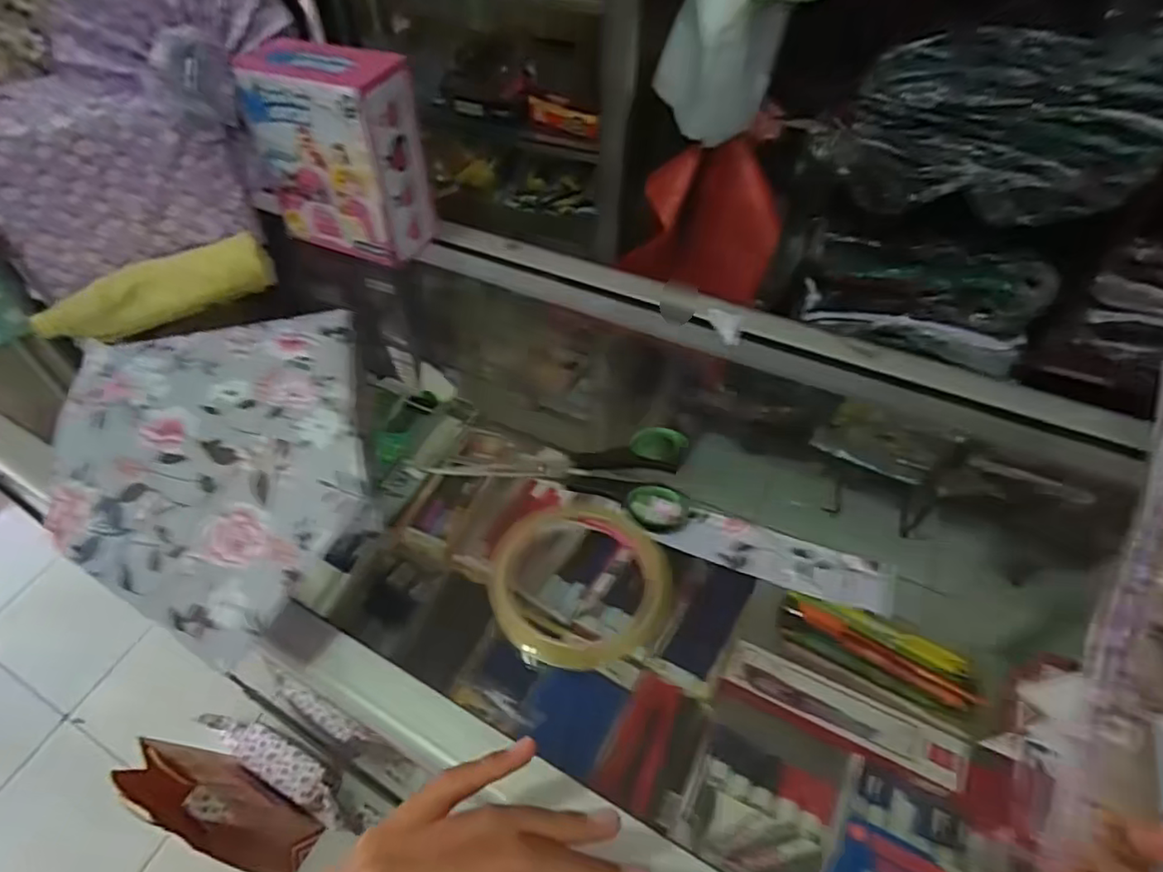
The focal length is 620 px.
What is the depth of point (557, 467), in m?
0.384
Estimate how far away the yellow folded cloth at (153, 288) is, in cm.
50.6
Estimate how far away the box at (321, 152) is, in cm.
51.2
